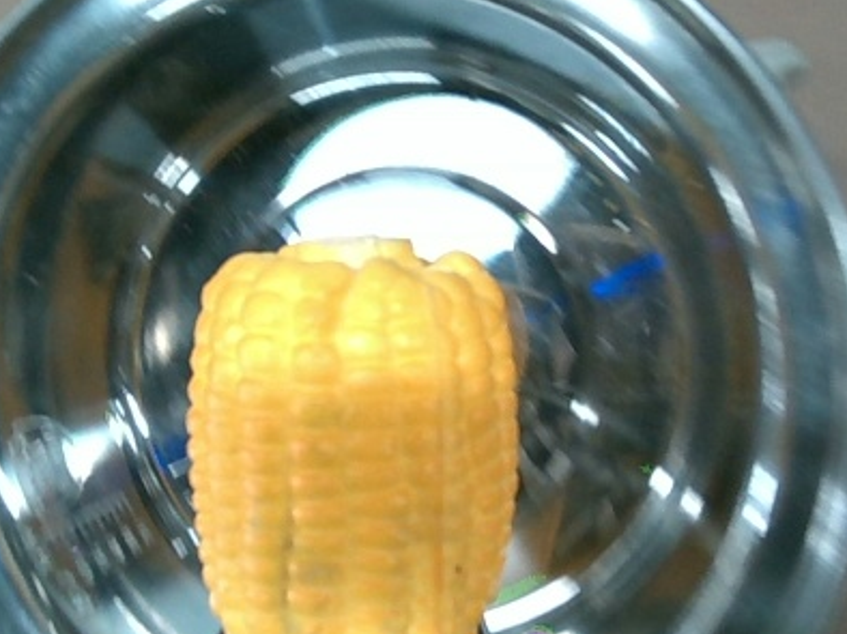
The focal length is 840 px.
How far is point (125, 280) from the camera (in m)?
0.27
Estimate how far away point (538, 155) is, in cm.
27.5
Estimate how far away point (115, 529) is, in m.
0.27
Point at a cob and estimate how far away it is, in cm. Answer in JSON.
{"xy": [349, 516], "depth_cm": 12.0}
